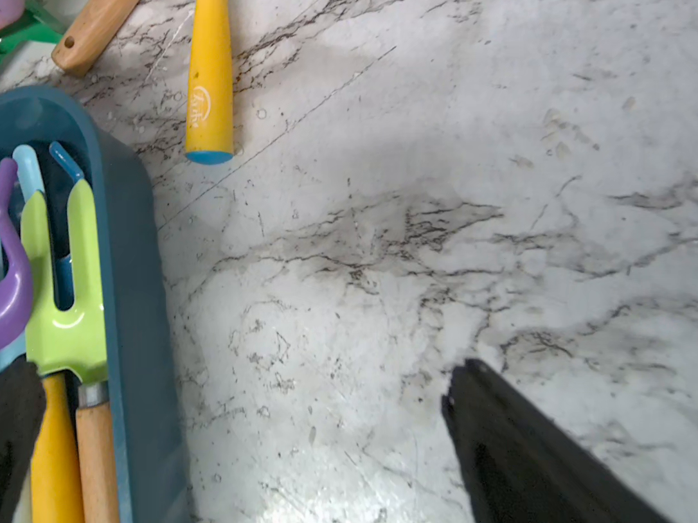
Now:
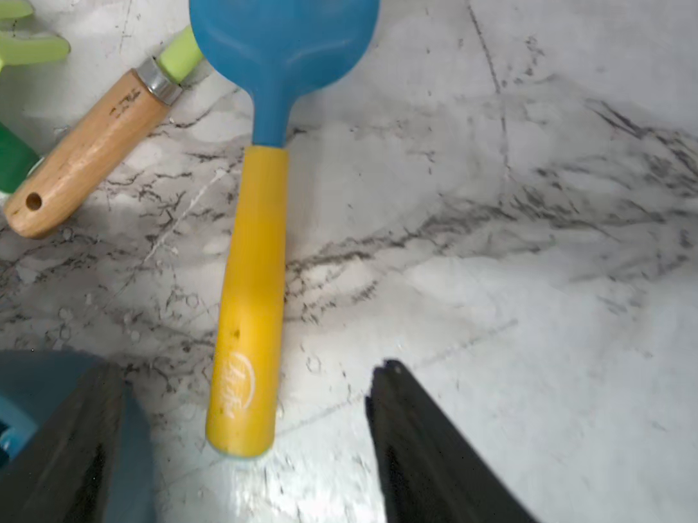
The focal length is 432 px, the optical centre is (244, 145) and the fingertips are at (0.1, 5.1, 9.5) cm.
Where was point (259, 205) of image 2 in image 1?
out of view
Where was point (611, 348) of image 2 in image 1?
[461, 45]
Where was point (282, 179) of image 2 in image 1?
out of view
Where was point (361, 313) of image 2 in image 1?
[290, 72]
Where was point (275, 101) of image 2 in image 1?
out of view
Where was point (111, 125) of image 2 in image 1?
out of view
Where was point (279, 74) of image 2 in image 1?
out of view
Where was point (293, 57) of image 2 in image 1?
out of view
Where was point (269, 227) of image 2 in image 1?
[217, 8]
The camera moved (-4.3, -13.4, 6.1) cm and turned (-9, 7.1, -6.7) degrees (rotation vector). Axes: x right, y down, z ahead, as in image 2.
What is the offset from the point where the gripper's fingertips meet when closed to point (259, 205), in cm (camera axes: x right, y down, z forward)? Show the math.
Same point in image 1: out of view, so can't triangulate
Depth by eye ≈ 15.7 cm
Right of the camera ≈ 0.6 cm
Down from the camera ≈ 2.0 cm
From the fingertips = (right, down, depth) - fingertips = (0.6, 2.0, 15.7) - (0.1, 5.1, 9.5) = (0.5, -3.1, 6.2) cm
Between the fingers? no
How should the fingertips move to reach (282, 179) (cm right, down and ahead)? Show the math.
Same point in image 1: out of view, so can't triangulate
Depth by eye ≈ 15.9 cm
Right of the camera = (x - centre x) * depth / focal length = (282 - 244) * 15.9 / 432 = 1.4 cm
Down from the camera = (y - centre y) * depth / focal length = (179 - 145) * 15.9 / 432 = 1.3 cm
From the fingertips = (right, down, depth) - fingertips = (1.4, 1.3, 15.9) - (0.1, 5.1, 9.5) = (1.3, -3.8, 6.4) cm
Between the fingers? no
